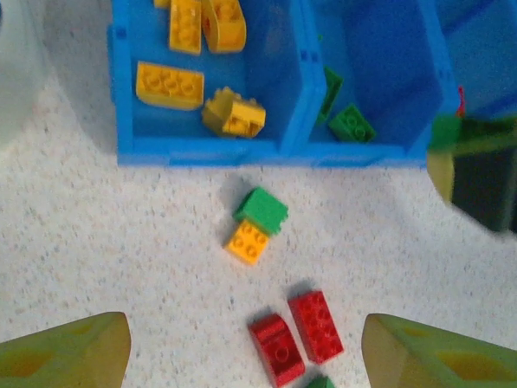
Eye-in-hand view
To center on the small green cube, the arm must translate right.
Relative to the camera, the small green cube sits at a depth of 0.321m.
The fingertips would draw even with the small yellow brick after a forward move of 0.204m.
